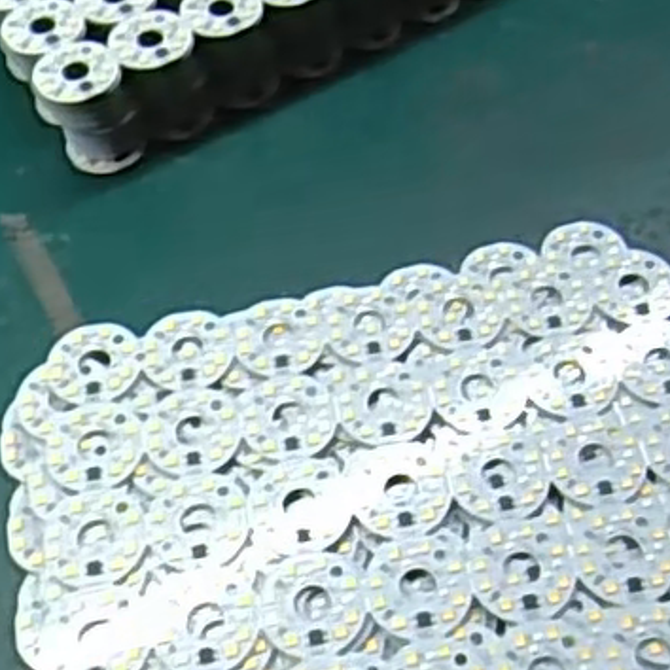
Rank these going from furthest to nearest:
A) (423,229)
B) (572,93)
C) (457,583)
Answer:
(572,93) > (423,229) > (457,583)

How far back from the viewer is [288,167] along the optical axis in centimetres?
44.6

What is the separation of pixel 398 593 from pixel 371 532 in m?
0.02

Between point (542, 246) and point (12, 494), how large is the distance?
0.20 m

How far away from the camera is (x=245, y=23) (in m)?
0.43

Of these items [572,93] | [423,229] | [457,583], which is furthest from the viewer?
[572,93]

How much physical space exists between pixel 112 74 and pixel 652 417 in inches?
9.03

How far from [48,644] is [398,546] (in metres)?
0.10

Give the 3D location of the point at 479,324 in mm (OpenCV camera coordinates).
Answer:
(49, -4, 383)

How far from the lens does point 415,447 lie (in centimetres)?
35.8

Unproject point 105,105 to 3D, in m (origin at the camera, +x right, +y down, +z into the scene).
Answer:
(-0.086, -0.086, 0.422)

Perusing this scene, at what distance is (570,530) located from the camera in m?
0.34

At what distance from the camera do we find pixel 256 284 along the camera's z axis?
40.9 centimetres

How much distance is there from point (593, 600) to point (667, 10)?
0.929ft

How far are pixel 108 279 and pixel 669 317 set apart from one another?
0.20 meters

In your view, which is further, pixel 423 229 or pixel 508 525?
pixel 423 229

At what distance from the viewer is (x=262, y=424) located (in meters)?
0.37

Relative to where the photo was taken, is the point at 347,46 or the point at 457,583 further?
the point at 347,46

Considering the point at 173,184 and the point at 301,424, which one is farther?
the point at 173,184

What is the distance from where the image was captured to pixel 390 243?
0.41 meters

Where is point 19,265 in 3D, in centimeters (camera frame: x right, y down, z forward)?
(-11.5, -2.6, 42.1)

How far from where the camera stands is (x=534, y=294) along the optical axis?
38.9cm

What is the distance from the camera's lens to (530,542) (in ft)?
1.11
